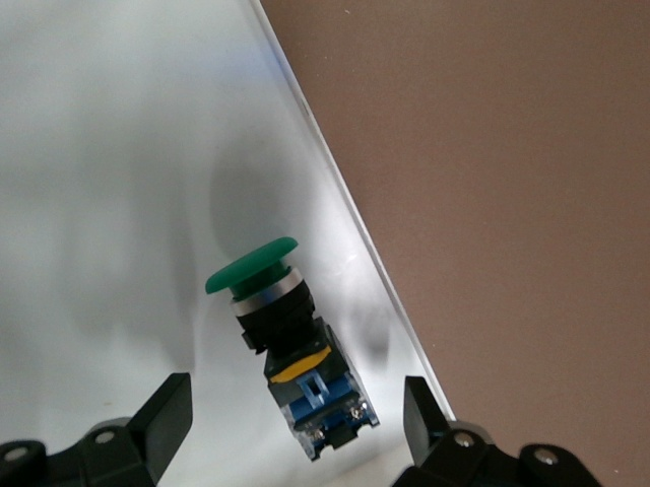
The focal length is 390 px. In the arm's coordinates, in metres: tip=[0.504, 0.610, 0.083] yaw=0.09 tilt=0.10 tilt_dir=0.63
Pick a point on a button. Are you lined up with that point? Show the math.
Button: pixel (286, 340)
Spot straight below the gripper: (301, 387)
Error right in the picture ≈ -0.006 m
Error up in the picture ≈ 0.027 m
Picture right, in the arm's axes = (cos(yaw), sin(yaw)) = (cos(0.09), sin(0.09)) = (0.996, 0.090)
Picture up, in the arm's axes = (-sin(yaw), cos(yaw)) = (-0.090, 0.996)
Move = error right × picture right + error up × picture up = -0.006 × (0.996, 0.090) + 0.027 × (-0.090, 0.996) = (-0.008, 0.026) m
New position = tip + move = (0.504, 0.610) + (-0.008, 0.026) = (0.496, 0.636) m
Length of the move = √((-0.008)² + 0.026²) = 0.027 m
Lined up (within 0.02 m)? 0.027 ≥ 0.02, so no
